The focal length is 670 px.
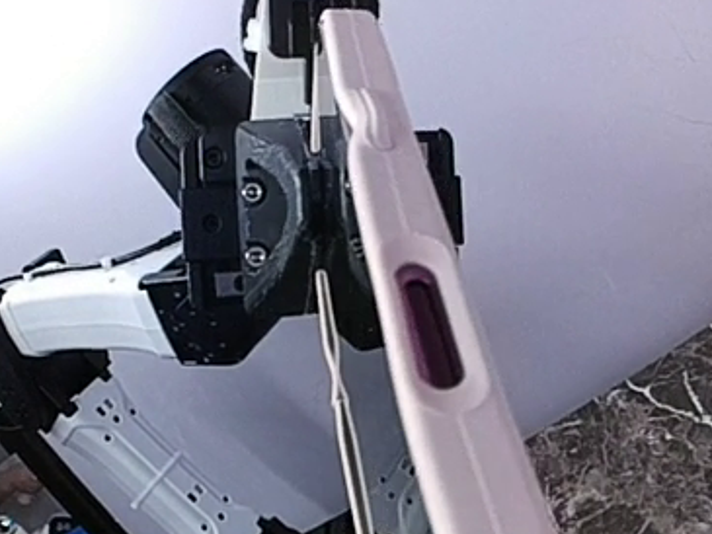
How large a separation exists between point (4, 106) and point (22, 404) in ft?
1.147

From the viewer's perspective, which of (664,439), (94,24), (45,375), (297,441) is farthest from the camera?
(297,441)

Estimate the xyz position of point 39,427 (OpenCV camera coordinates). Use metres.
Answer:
(-0.261, 0.126, 0.496)

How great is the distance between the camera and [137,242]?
689mm

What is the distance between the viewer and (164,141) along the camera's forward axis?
1.028 feet

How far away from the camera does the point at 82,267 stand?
44.2 cm

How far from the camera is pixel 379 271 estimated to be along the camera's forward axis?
82 millimetres

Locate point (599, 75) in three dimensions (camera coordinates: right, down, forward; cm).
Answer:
(25.9, -21.1, 66.9)

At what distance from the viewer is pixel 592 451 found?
618 mm

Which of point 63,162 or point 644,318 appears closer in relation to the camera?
point 63,162

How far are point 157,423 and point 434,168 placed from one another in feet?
1.968

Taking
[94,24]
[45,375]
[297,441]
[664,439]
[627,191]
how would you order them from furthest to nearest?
[297,441] > [627,191] > [94,24] > [664,439] > [45,375]

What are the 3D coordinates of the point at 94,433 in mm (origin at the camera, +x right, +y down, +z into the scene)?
(-216, 132, 507)

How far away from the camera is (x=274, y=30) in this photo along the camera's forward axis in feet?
0.742

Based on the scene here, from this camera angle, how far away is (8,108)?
65.2cm

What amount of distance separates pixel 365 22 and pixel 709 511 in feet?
1.618

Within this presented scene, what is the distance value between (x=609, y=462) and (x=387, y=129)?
22.71 inches

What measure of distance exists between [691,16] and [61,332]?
27.62 inches

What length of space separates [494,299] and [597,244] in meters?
0.132

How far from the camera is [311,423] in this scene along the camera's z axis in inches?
29.39

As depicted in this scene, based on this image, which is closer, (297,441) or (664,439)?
(664,439)

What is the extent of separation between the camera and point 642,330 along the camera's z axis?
2.383 feet

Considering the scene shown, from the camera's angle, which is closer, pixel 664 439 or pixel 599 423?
pixel 664 439
